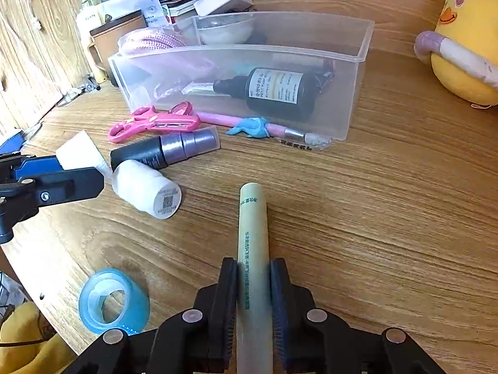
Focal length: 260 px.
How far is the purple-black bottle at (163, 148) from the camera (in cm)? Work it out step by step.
True size: about 2.5 cm
Opposite edges: (161, 135), (168, 166)
Size in pixels = sqrt((168 - 161)^2 + (166 - 135)^2) = 32 px
Distance from the camera = focal length * true size / size in pixels = 260 * 2.5 / 32 = 20.3 cm
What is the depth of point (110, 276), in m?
0.12
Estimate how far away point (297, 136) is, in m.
0.19
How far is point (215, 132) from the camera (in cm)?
19.7
